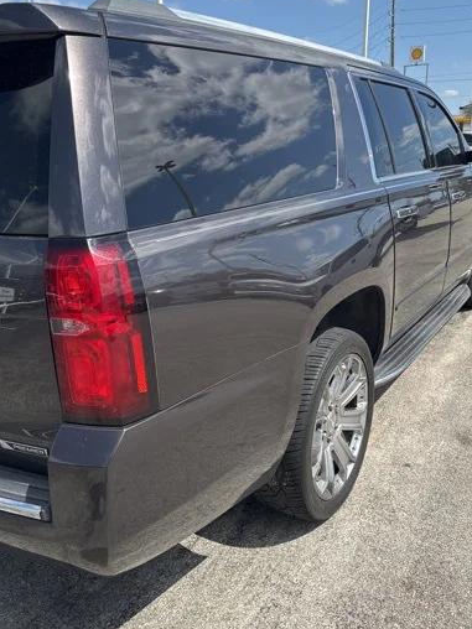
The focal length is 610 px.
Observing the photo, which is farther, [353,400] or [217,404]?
[353,400]

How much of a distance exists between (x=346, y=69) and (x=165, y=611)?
2548 millimetres

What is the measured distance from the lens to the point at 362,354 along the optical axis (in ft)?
9.42

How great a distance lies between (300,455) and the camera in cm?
245

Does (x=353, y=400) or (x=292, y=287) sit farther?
(x=353, y=400)

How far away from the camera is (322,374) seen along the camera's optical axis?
2.50 meters

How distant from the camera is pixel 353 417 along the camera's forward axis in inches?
115

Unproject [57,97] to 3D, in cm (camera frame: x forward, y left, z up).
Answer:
(162, 47, 58)

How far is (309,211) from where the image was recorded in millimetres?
2391

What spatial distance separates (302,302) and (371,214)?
0.83 metres

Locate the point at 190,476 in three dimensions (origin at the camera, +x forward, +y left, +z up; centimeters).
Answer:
(190, 14, -51)

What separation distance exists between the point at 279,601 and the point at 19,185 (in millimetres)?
1748

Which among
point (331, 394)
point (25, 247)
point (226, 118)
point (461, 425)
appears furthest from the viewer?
point (461, 425)

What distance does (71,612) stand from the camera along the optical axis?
227 centimetres

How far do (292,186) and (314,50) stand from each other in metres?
0.76

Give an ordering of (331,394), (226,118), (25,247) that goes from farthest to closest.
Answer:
1. (331,394)
2. (226,118)
3. (25,247)

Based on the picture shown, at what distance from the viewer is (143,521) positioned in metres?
1.78

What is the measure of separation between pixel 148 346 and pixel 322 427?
1.27 metres

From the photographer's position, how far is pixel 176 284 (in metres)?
1.74

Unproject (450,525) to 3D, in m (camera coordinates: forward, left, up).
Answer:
(2.69, -0.96, -0.94)

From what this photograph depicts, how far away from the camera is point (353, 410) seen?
2942 millimetres

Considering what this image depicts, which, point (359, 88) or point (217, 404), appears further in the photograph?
point (359, 88)

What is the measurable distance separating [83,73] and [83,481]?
109cm
